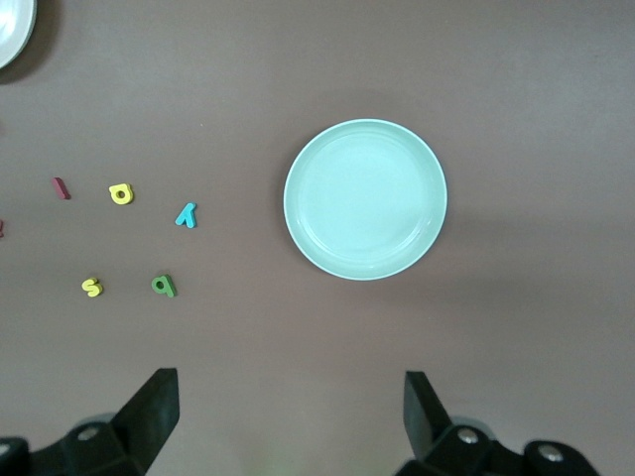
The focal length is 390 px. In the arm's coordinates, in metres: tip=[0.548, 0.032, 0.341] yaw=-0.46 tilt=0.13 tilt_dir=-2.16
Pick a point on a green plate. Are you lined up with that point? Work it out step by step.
Green plate: pixel (366, 199)
Spot straight below the gripper: (313, 222)
Offset right in the image ≈ 0.068 m
Offset up in the image ≈ 0.028 m
Image right, in the arm's axes = (cos(yaw), sin(yaw)) = (cos(-0.46), sin(-0.46)) = (0.896, -0.444)
Image up, in the arm's axes = (-sin(yaw), cos(yaw)) = (0.444, 0.896)
Move = offset right × image right + offset up × image up = 0.068 × (0.896, -0.444) + 0.028 × (0.444, 0.896) = (0.073, -0.005) m
New position = tip + move = (0.548, 0.032) + (0.073, -0.005) = (0.621, 0.027) m
Length of the move = √(0.073² + (-0.005)²) = 0.073 m
Lined up (within 0.02 m)? 0.073 ≥ 0.02, so no
